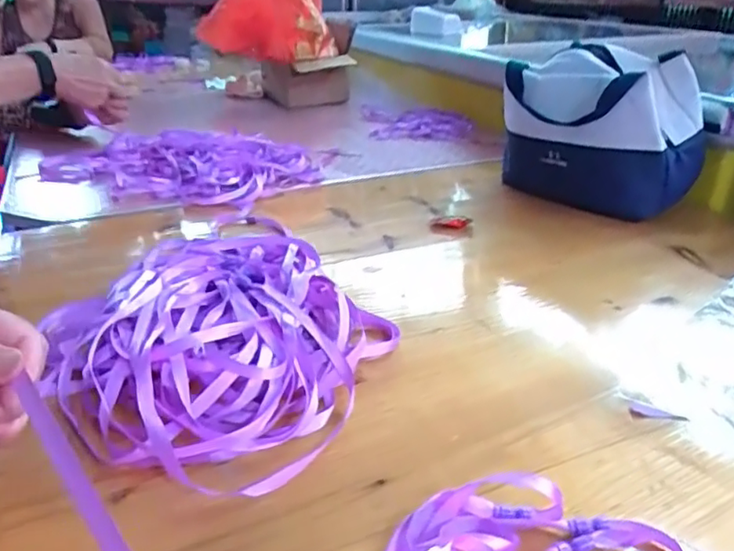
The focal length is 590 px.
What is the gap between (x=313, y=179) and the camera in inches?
33.95

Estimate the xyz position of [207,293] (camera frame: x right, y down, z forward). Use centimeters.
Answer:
(-13.6, 1.5, 50.0)

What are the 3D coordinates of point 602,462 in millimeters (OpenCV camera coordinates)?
(149, 118, 371)

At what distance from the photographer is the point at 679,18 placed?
7.920 feet

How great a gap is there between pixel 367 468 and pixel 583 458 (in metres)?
0.138

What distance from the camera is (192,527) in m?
0.326

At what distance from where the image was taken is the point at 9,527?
0.327 m

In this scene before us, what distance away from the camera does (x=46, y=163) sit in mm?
956

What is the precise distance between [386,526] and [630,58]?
0.686 metres

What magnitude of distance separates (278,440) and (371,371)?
0.103 metres

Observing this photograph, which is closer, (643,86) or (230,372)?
(230,372)

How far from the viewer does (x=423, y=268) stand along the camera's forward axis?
0.673 metres

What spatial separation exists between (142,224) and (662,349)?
1.989 ft

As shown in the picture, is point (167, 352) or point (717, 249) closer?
point (167, 352)

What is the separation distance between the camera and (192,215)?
2.593 ft

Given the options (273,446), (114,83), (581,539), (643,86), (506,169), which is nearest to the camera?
(581,539)

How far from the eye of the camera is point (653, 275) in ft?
1.995

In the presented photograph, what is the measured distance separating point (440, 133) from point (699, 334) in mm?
712

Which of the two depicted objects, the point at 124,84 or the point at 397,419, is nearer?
the point at 397,419

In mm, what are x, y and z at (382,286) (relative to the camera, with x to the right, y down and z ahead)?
(17, 13, 660)

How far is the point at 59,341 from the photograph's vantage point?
454 millimetres

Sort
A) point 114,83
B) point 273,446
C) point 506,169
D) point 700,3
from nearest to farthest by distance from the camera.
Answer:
point 273,446
point 506,169
point 114,83
point 700,3

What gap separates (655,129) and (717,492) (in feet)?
1.549
